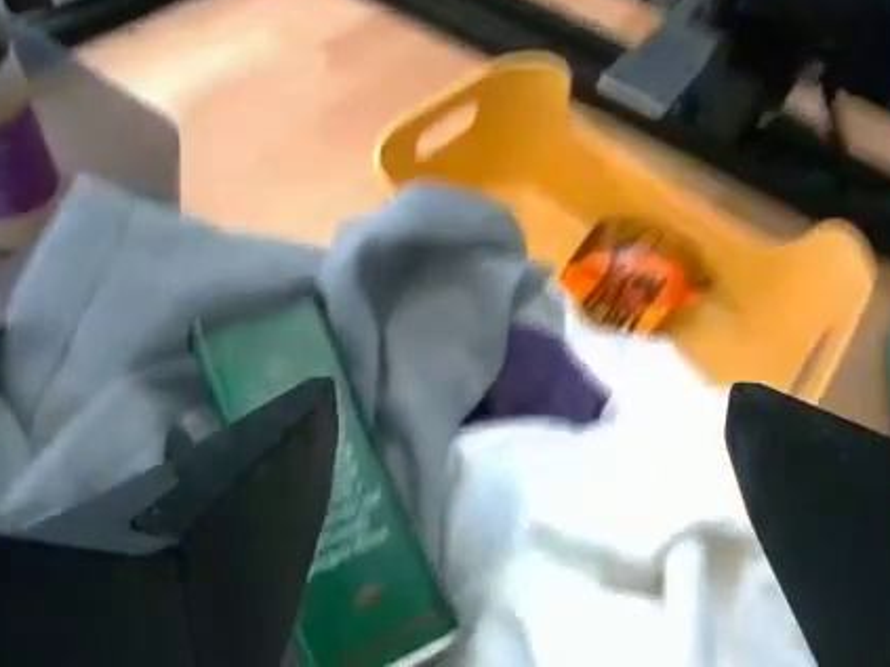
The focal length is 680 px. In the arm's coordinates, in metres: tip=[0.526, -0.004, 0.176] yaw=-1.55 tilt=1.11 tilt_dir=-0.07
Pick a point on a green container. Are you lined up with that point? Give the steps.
Green container: at (375, 615)
Spot straight below the gripper: (443, 572)
Gap right in the image ≈ -0.017 m
Gap up in the image ≈ -0.019 m
Image right, in the arm's axes = (cos(yaw), sin(yaw)) = (cos(-1.55), sin(-1.55)) = (0.021, -1.000)
Image up, in the arm's axes = (-sin(yaw), cos(yaw)) = (1.000, 0.021)
Move = gap right × image right + gap up × image up = -0.017 × (0.021, -1.000) + (-0.019) × (1.000, 0.021) = (-0.019, 0.017) m
New position = tip + move = (0.526, -0.004) + (-0.019, 0.017) = (0.507, 0.013) m
Length of the move = √((-0.019)² + 0.017²) = 0.025 m
Lined up (within 0.02 m)? 0.025 ≥ 0.02, so no
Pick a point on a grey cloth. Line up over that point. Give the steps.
Grey cloth: at (76, 383)
Spot straight below the gripper: (443, 572)
Gap right in the image ≈ -0.086 m
Gap up in the image ≈ 0.026 m
Image right, in the arm's axes = (cos(yaw), sin(yaw)) = (cos(-1.55), sin(-1.55)) = (0.021, -1.000)
Image up, in the arm's axes = (-sin(yaw), cos(yaw)) = (1.000, 0.021)
Move = gap right × image right + gap up × image up = -0.086 × (0.021, -1.000) + 0.026 × (1.000, 0.021) = (0.024, 0.087) m
New position = tip + move = (0.526, -0.004) + (0.024, 0.087) = (0.550, 0.083) m
Length of the move = √(0.024² + 0.087²) = 0.090 m
Lined up already (within 0.02 m)? 0.090 ≥ 0.02, so no
